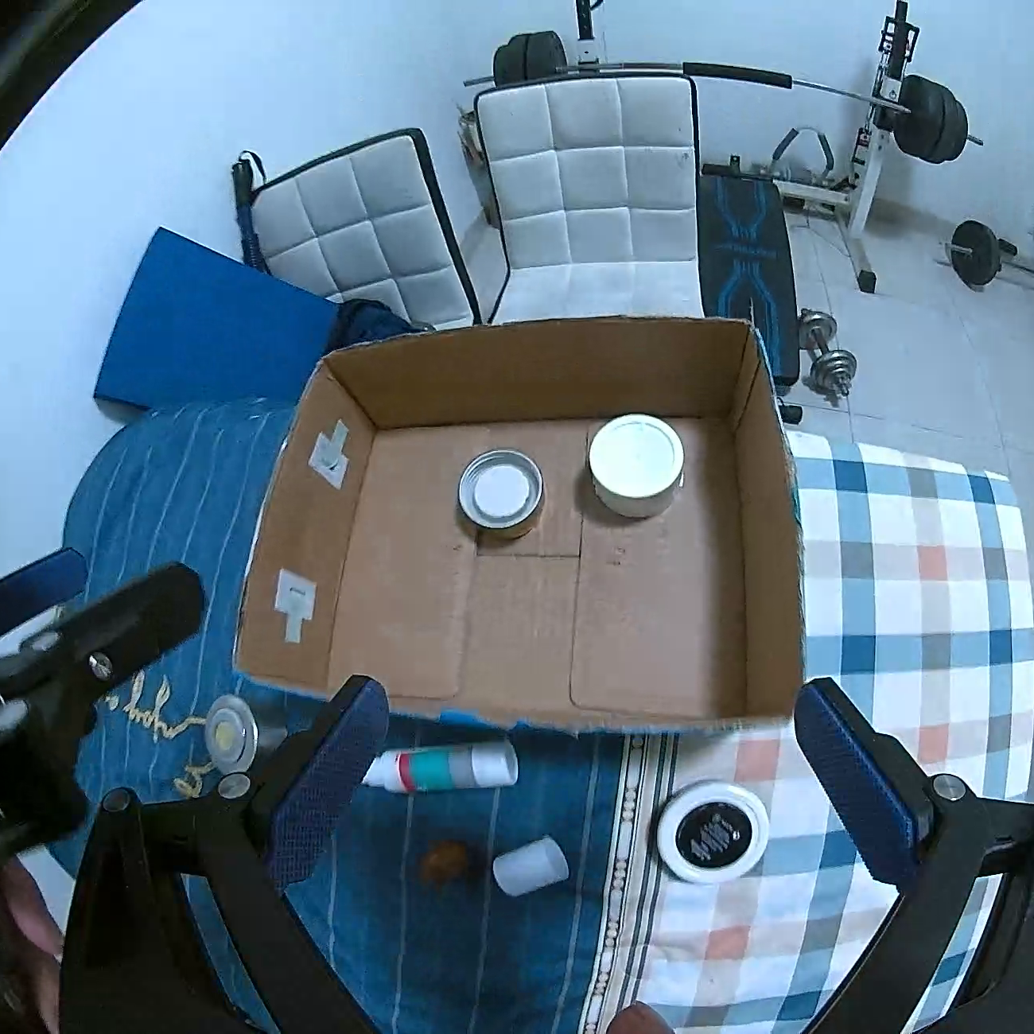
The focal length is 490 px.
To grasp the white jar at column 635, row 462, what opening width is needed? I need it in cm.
6.5cm

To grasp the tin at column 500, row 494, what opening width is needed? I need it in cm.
6.4cm

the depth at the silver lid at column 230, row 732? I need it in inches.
11.3in

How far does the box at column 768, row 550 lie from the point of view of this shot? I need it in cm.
28.3cm

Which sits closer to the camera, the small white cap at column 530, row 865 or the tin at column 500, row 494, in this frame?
the small white cap

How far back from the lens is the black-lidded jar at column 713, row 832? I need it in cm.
26.4cm

